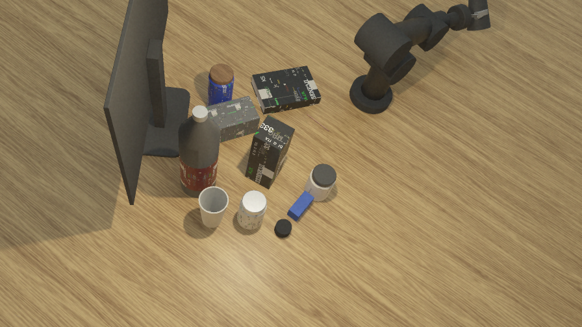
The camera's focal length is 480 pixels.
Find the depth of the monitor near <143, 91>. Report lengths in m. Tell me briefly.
1.03 m, roughly.
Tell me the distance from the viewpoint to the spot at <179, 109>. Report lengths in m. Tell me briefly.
Somewhere near 1.29 m.
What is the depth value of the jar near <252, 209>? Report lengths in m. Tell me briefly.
1.08 m or so.
